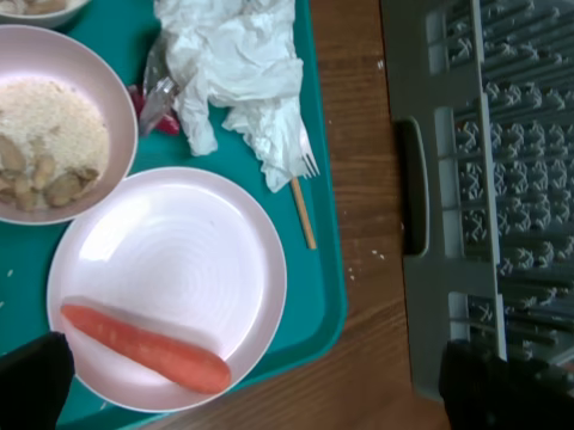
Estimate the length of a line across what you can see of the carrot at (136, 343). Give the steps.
Actual size ≈ 13.4 cm
Endpoints: (61, 311), (229, 383)
Size in pixels = sqrt((229 - 61)^2 + (383 - 311)^2) = 183 px
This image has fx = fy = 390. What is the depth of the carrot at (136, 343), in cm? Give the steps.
Distance from the camera = focal length * actual size / size in pixels = 390 * 13.4 / 183 = 28.6 cm
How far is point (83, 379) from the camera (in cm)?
26.0
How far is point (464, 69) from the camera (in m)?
0.368
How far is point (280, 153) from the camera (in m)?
0.344
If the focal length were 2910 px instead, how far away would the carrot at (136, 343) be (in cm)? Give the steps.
Distance from the camera = focal length * actual size / size in pixels = 2910 * 13.4 / 183 = 213.1 cm
